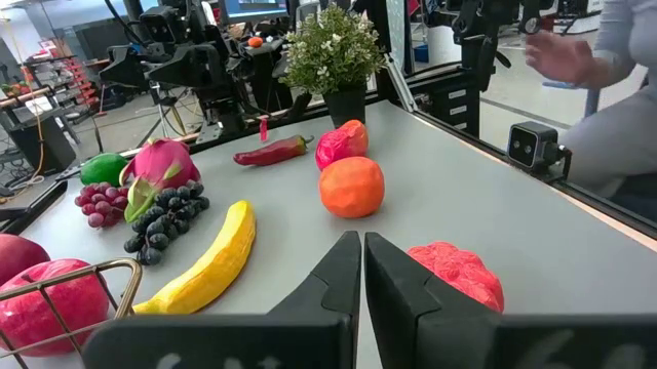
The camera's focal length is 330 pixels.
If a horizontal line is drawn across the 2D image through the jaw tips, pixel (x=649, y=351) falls below it.
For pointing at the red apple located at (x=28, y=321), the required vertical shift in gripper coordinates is down.
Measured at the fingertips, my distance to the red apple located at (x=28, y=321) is 31.0 cm.
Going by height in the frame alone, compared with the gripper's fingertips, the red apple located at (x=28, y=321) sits lower.
